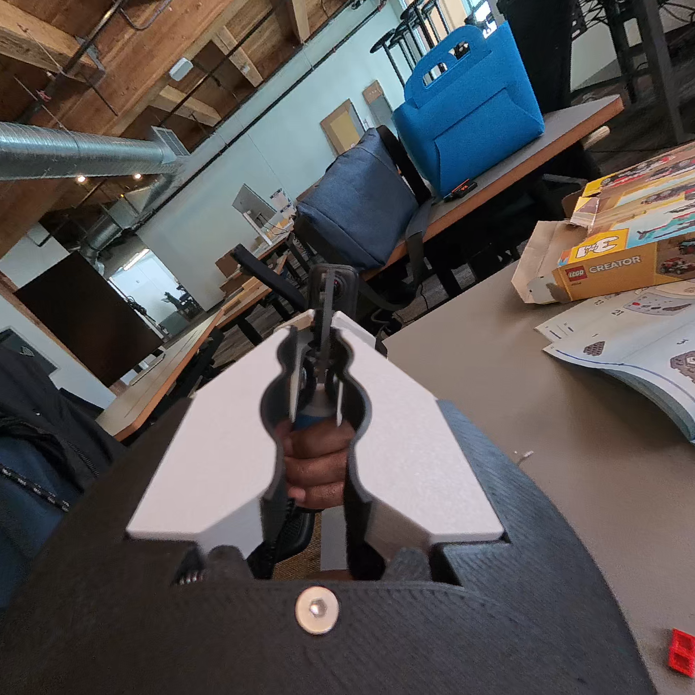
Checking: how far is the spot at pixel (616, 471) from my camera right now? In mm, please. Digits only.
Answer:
247
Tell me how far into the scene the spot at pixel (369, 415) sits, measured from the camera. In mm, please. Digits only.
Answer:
91
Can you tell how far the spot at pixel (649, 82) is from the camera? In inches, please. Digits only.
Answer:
120
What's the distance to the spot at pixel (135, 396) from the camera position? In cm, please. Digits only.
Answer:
167
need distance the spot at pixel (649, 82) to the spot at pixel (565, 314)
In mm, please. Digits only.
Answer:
3902
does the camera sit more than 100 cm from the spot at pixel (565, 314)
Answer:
no
